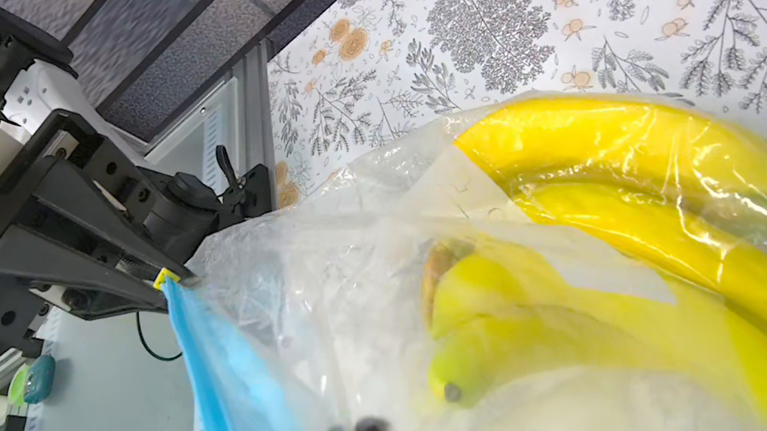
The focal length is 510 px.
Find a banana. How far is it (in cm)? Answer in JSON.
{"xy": [636, 222], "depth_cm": 22.3}
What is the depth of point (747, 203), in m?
0.21
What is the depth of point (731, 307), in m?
0.20
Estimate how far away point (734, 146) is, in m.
0.21
